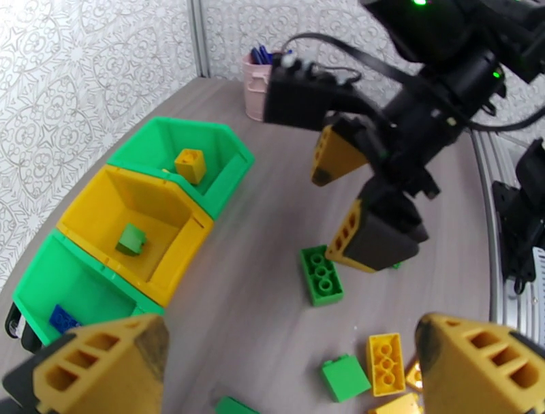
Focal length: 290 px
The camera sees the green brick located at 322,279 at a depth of 289 mm.
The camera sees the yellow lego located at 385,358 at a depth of 228 mm.
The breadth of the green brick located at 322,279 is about 35 mm.
